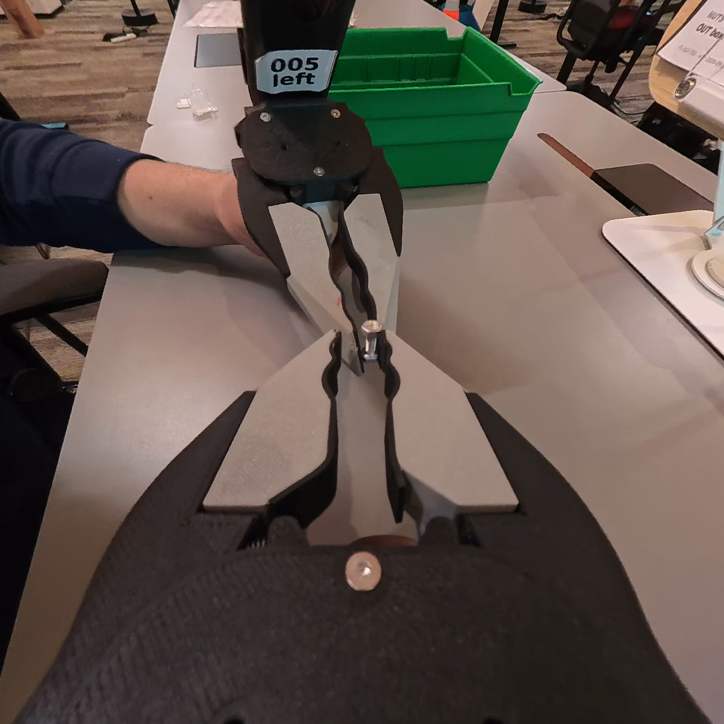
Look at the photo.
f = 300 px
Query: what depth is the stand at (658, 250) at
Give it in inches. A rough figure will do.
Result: 13in
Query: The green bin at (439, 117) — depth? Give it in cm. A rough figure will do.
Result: 31cm
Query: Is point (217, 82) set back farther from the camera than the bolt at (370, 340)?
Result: yes
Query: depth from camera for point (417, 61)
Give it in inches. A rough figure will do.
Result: 17in
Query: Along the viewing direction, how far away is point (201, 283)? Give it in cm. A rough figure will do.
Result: 29cm
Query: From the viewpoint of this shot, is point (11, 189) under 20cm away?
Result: no
